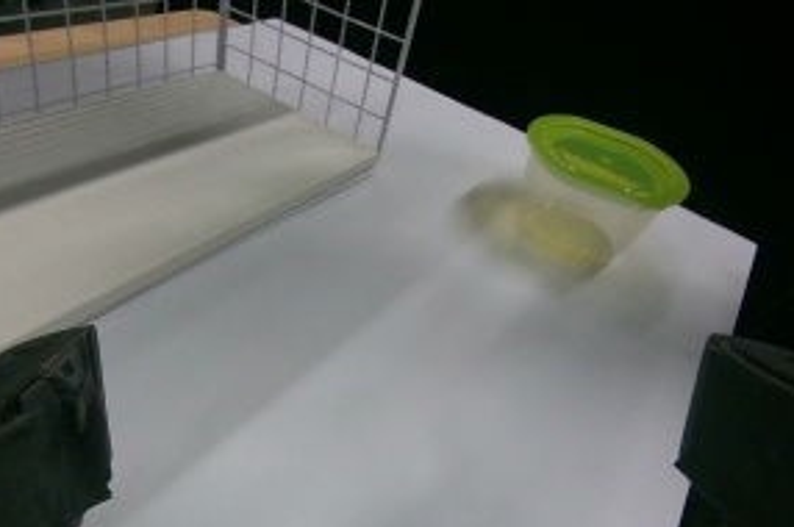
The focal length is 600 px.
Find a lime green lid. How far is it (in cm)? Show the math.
Location: (598, 159)
Endpoints: (529, 134), (686, 190)
Span in pixels = √((686 − 529)² + (190 − 134)²) = 167 px
Real span ≈ 9.9 cm
Depth = focal length × real span / span in pixels = 600 × 9.9 / 167 = 35.6 cm
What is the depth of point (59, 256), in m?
0.276
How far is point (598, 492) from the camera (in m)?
0.259
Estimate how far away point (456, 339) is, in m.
0.314
